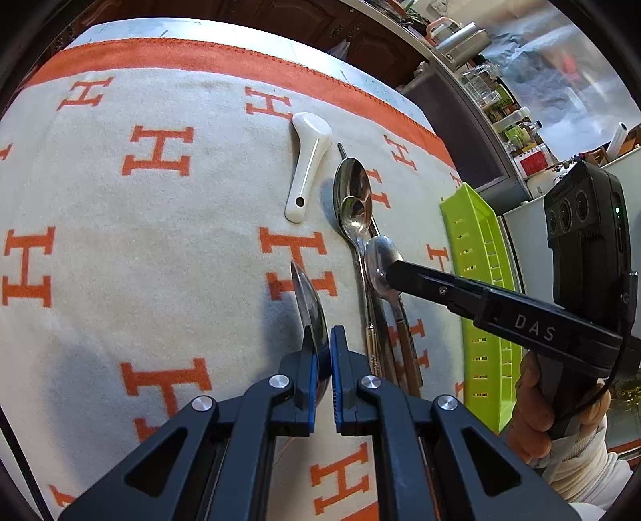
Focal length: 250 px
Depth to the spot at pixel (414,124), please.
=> Roughly 344 millimeters.
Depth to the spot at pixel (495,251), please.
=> Roughly 303 millimeters.
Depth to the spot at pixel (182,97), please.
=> Roughly 135 millimeters.
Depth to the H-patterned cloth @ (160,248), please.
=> Roughly 110 millimeters.
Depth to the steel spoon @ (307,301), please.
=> Roughly 110 millimeters.
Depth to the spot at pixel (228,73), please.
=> Roughly 166 millimeters.
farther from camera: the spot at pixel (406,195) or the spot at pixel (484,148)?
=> The spot at pixel (484,148).
